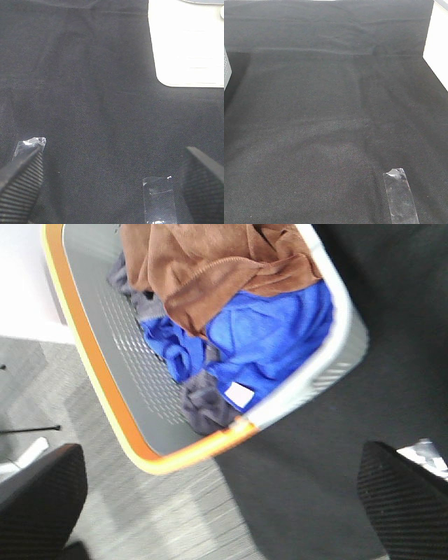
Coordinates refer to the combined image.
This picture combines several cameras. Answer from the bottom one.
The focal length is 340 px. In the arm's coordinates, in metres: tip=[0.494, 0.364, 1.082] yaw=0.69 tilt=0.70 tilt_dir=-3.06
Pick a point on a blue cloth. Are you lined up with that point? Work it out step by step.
Blue cloth: at (273, 336)
Going straight down, the gripper lands at: (383, 409)
Error right in the image ≈ -0.105 m
Error up in the image ≈ 0.083 m
Image right, in the arm's axes = (cos(yaw), sin(yaw)) = (cos(0.69), sin(0.69)) = (0.771, 0.637)
Image up, in the arm's axes = (-sin(yaw), cos(yaw)) = (-0.637, 0.771)
Move = error right · image right + error up · image up = -0.105 · (0.771, 0.637) + 0.083 · (-0.637, 0.771) = (-0.134, -0.003) m
Goal = tip + move = (0.494, 0.364) + (-0.134, -0.003) = (0.360, 0.361) m
Distance to move = √((-0.134)² + (-0.003)²) = 0.134 m
Lined up (within 0.02 m)? 0.134 ≥ 0.02, so no
